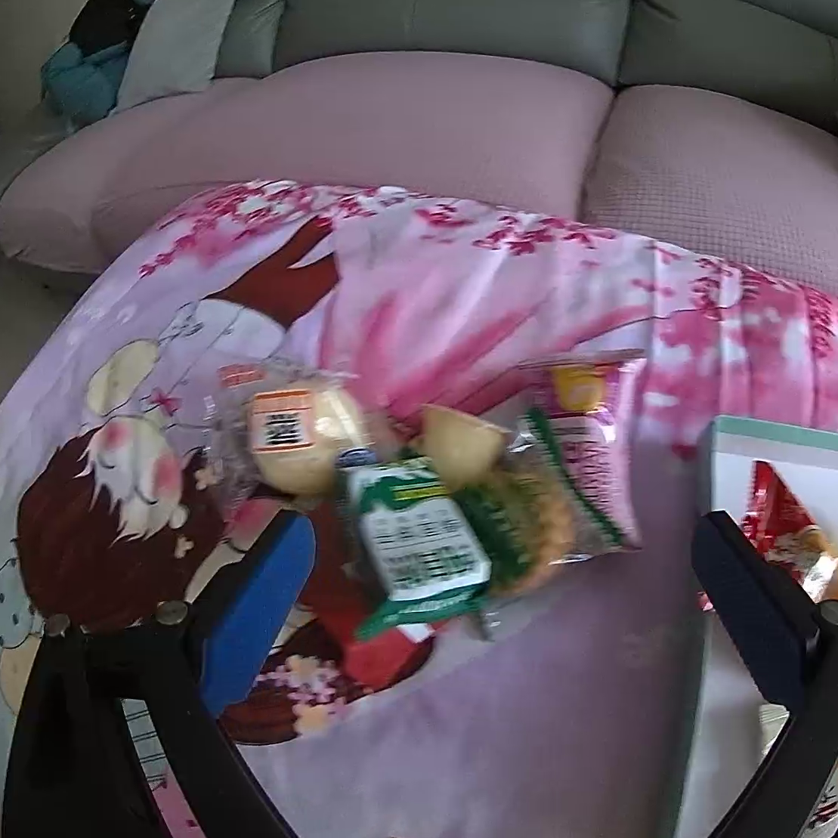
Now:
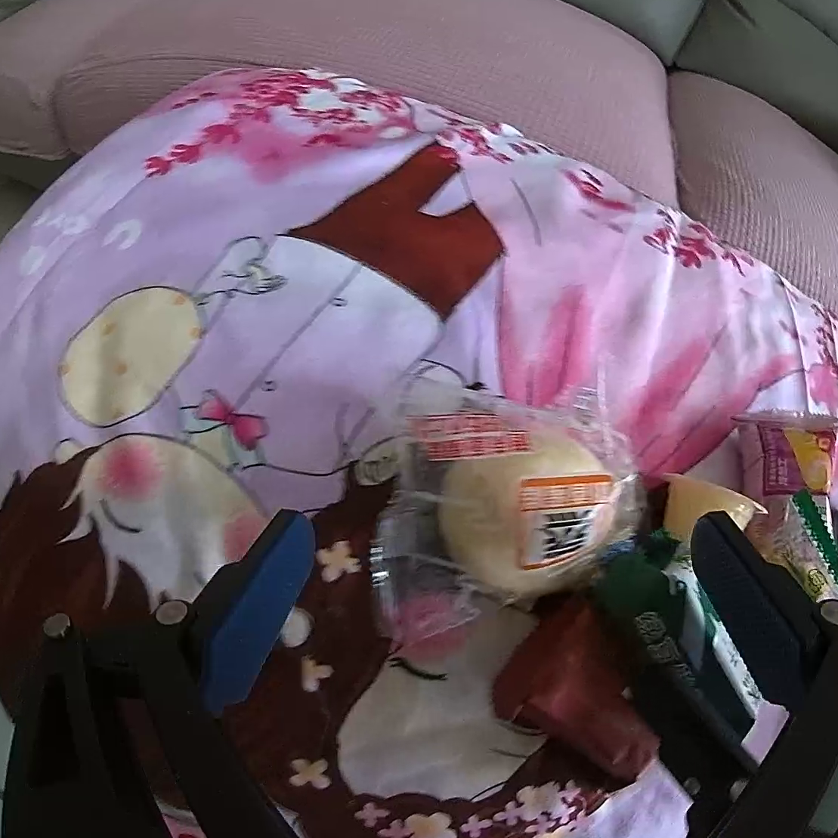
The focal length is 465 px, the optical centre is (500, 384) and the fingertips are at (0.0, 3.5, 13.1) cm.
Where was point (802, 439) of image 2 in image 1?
[572, 371]
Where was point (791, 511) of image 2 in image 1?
[524, 427]
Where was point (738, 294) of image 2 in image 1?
[577, 265]
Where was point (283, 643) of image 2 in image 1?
[170, 526]
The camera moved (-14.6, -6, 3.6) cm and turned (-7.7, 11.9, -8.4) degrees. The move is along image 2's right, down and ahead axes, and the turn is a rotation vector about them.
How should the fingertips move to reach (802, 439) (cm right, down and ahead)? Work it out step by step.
In image 1: (572, 371)
Lens distortion: too large to triangulate
Depth ≈ 18.0 cm
Right of the camera ≈ 13.9 cm
Down from the camera ≈ 2.5 cm
Offset = (right, down, depth) - fingertips = (13.9, 2.5, 18.0) - (0.0, 3.5, 13.1) = (13.9, -1.0, 4.9) cm
Would closing now pinch that exact spot? no
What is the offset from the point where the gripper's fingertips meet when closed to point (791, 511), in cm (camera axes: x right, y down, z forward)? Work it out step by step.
In image 1: (524, 427)
Lens distortion: too large to triangulate
Depth ≈ 15.3 cm
Right of the camera ≈ 11.5 cm
Down from the camera ≈ 5.0 cm
Offset = (right, down, depth) - fingertips = (11.5, 5.0, 15.3) - (0.0, 3.5, 13.1) = (11.5, 1.5, 2.2) cm
Would closing now pinch that exact spot? no
